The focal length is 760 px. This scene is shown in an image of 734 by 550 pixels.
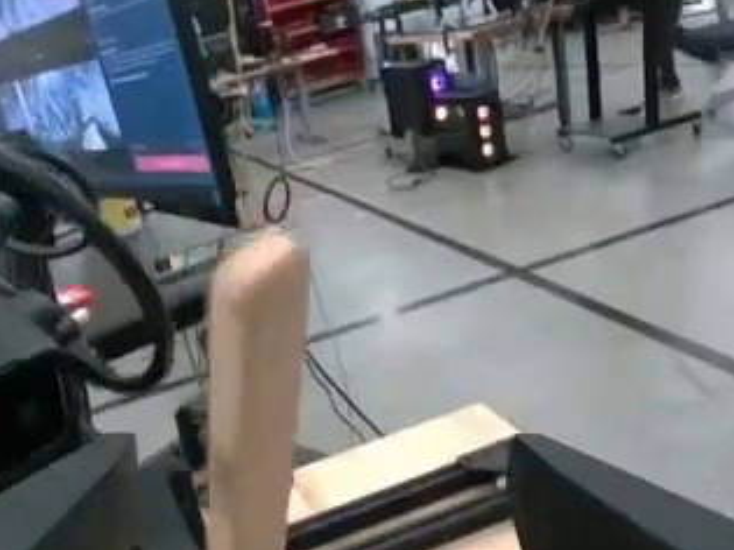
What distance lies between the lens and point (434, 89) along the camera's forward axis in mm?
5055

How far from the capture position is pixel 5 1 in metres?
0.93

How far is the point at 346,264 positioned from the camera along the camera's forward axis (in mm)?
3834

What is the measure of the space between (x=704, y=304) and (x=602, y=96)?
265.7 centimetres

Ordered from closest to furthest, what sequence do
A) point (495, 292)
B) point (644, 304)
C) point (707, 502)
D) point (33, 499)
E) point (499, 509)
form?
point (33, 499), point (499, 509), point (707, 502), point (644, 304), point (495, 292)

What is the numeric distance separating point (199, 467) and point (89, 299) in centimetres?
71.8

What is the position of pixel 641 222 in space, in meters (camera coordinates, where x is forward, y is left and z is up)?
(3.689, -1.235, 0.229)

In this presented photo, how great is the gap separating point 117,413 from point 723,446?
2004 millimetres

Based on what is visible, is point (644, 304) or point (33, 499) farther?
point (644, 304)

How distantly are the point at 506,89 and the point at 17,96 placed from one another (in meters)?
4.82

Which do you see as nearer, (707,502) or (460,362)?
(707,502)

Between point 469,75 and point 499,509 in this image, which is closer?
point 499,509

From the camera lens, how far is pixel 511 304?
3120 mm

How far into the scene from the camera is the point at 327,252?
4075mm

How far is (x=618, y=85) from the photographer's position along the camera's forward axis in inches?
207.77

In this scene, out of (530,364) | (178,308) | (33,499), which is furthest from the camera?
(530,364)

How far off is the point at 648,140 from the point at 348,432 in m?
3.35

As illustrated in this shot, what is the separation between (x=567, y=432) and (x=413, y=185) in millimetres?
2920

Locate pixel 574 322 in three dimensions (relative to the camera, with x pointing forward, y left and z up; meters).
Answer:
(2.893, -0.745, -0.182)

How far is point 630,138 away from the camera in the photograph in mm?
4862

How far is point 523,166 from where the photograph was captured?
4.92 m

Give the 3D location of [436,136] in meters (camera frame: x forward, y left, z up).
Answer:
(5.115, -0.431, 0.893)

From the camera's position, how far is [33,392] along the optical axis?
8.59 inches
